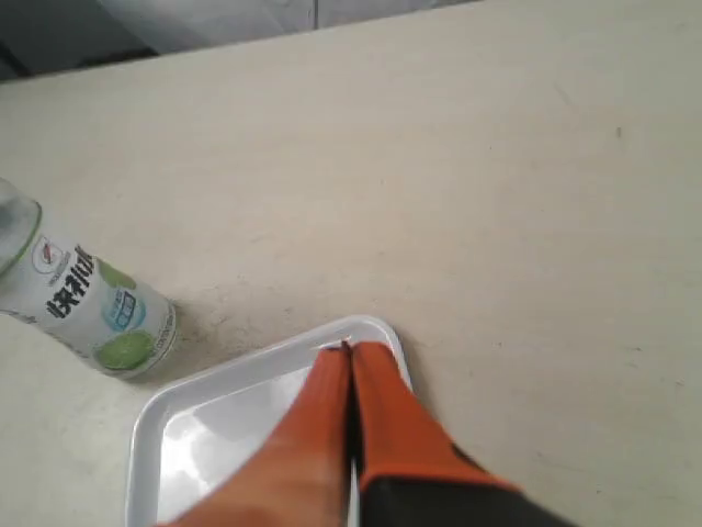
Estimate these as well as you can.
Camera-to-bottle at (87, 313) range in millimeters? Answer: 342 mm.
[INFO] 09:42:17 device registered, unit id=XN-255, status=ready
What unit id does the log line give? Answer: XN-255
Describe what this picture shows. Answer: An orange and black gripper reaches over a white tray, with a plastic bottle showing green fruit on its label standing to the left.
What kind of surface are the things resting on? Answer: They are on a pale, light wood-coloured tabletop with a few small marks.
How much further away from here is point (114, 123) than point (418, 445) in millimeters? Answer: 563 mm.
